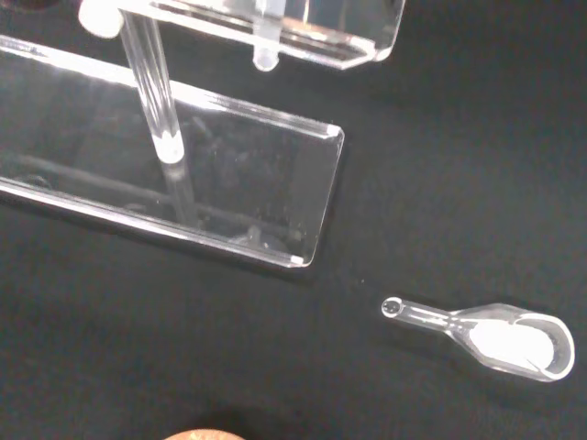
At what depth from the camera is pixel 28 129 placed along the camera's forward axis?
0.340 m

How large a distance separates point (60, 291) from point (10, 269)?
0.031 metres

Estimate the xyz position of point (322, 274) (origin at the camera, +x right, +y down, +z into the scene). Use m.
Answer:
(0.015, 0.031, 0.326)

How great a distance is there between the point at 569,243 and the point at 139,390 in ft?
0.873

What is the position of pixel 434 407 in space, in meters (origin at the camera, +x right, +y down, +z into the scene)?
(0.075, 0.102, 0.306)

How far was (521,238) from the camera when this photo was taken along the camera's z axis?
34.6 centimetres

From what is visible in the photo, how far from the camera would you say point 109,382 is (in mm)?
295

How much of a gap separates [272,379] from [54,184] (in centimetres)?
16.9

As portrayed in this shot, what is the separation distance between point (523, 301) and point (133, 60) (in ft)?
0.824

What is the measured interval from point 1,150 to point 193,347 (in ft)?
0.540

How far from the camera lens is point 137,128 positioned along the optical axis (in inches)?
13.68

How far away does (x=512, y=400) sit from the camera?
0.312 m

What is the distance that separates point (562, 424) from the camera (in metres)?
0.309

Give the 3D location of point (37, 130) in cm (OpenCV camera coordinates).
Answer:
(-15.6, -5.5, 34.1)

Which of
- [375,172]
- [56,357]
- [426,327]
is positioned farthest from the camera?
[375,172]

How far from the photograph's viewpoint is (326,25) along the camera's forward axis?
16.4 cm

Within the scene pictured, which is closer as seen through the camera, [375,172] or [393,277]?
[393,277]

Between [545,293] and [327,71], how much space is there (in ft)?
0.643

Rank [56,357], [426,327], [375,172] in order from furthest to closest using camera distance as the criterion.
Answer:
[375,172]
[426,327]
[56,357]

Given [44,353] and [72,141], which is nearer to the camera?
[44,353]

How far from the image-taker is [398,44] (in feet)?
1.280

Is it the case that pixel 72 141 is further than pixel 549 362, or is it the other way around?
pixel 72 141

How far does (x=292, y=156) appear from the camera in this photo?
1.152 ft
